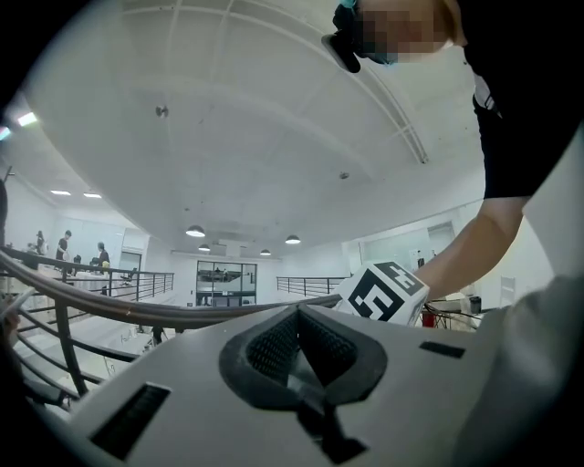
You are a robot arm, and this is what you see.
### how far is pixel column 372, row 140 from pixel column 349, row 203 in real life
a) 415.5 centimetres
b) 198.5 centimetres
b

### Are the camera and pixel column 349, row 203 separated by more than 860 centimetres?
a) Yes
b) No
b

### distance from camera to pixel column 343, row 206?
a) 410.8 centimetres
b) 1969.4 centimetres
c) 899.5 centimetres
a

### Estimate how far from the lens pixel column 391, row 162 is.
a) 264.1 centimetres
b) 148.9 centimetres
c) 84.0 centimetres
a

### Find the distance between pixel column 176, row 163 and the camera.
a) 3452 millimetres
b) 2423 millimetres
b

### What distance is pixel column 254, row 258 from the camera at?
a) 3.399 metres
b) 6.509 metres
b

